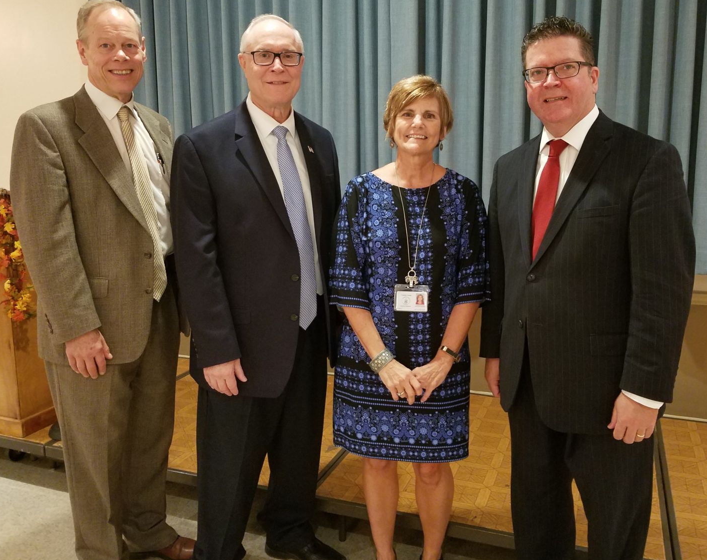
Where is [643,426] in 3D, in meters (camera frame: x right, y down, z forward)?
(0.73, 0.37, 1.57)

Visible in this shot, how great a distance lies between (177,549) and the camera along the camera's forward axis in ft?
7.62

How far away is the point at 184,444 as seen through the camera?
2838 mm

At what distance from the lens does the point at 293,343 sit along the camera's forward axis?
1.99m

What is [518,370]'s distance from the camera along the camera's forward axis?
172cm

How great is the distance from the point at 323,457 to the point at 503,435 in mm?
802

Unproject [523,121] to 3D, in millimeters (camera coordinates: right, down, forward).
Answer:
(801, -747, 2934)

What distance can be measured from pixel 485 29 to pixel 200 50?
5.32 ft

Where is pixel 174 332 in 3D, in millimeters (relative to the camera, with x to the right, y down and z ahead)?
(-633, 184, 2216)

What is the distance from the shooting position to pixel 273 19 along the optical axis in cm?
197

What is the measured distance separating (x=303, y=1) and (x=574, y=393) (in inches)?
101

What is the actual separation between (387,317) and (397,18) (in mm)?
1776

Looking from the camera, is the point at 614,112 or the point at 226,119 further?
the point at 614,112

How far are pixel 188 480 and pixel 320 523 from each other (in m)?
0.58

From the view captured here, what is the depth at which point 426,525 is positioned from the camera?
2066 mm

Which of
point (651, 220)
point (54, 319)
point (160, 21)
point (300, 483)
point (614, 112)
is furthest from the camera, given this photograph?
point (160, 21)

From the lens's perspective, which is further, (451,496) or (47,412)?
(47,412)

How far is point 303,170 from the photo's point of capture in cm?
207

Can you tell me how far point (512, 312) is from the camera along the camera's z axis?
69.1 inches

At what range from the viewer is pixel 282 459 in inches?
88.6

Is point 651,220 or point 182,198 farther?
point 182,198

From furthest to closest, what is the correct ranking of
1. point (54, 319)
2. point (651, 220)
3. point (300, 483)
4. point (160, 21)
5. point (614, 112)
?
point (160, 21) → point (614, 112) → point (300, 483) → point (54, 319) → point (651, 220)

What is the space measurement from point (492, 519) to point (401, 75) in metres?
2.05
